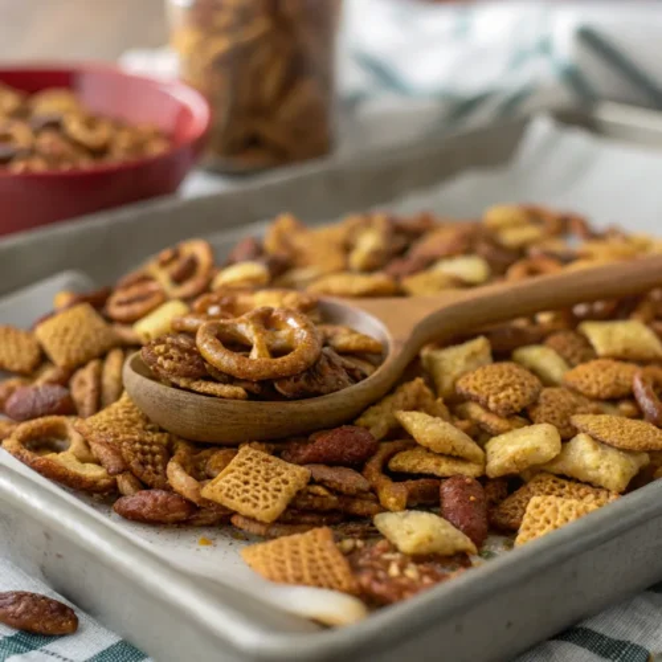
Operator: Need to know how long the rice chex piece at (302, 560) is before moving on. I need it in millimetres.
Robot: 26
Operator: How long is the roasted nut at (155, 507) at its longest point, in millimetres?
Robot: 21
Operator: The mini pretzel at (261, 343) length, in millimetres?
Robot: 32
